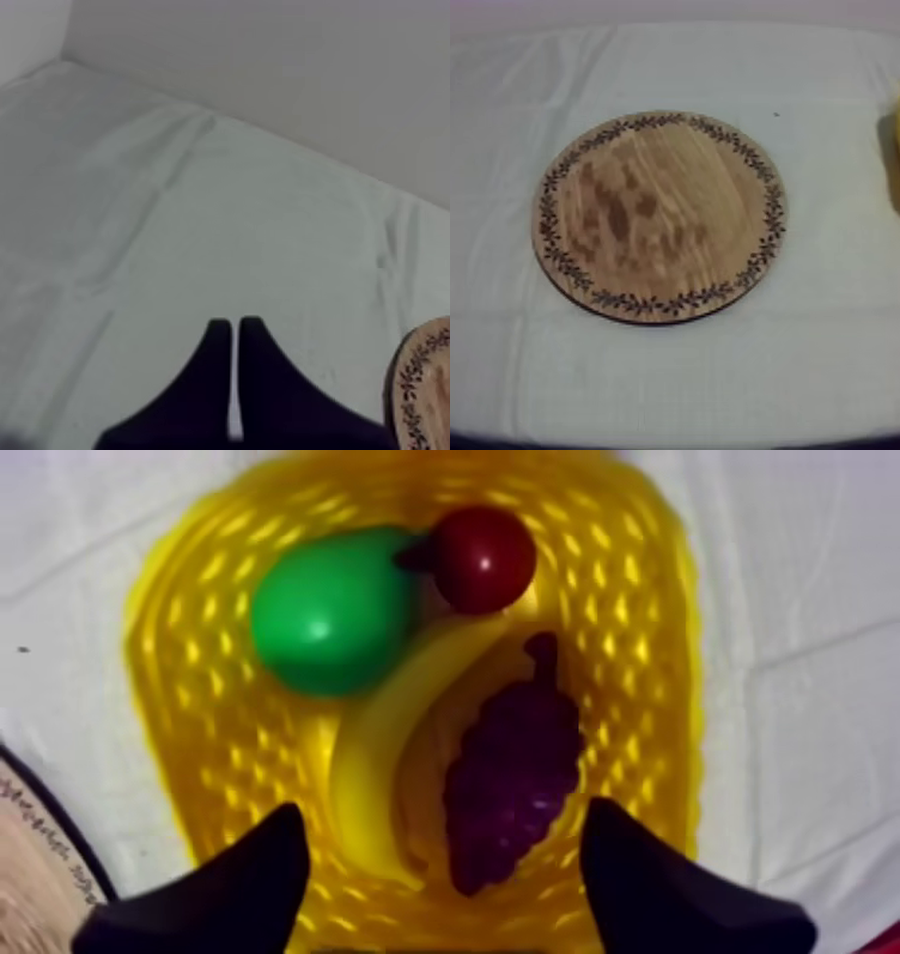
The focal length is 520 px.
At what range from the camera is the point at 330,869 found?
231 mm

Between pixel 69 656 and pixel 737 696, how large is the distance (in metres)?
0.385

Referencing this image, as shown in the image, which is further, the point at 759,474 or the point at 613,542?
the point at 759,474

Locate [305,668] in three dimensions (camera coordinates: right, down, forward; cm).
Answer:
(-6.1, -1.3, 19.1)

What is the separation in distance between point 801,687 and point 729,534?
10.5 cm

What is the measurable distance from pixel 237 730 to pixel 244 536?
2.98 inches

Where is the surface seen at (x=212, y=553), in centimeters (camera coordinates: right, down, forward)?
(-8.3, -4.9, 15.2)

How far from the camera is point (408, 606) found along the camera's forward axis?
0.203 m

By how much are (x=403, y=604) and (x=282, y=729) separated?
79 mm

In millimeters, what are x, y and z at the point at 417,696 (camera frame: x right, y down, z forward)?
(-20, -4, 223)

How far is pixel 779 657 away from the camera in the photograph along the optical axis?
0.263 metres

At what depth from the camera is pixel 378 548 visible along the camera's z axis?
0.626ft

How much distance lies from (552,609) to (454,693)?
0.058 metres

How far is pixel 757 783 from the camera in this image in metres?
0.282

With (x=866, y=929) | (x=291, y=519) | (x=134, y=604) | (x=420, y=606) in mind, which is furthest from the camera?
(x=866, y=929)

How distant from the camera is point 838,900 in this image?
0.318m

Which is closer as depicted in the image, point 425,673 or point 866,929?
point 425,673

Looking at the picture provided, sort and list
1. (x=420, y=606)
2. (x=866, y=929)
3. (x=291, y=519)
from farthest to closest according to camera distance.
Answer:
(x=866, y=929)
(x=420, y=606)
(x=291, y=519)

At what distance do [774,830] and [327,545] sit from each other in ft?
1.023

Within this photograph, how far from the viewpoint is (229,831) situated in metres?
0.179

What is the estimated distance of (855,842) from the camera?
0.305 meters

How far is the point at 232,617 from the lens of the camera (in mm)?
182
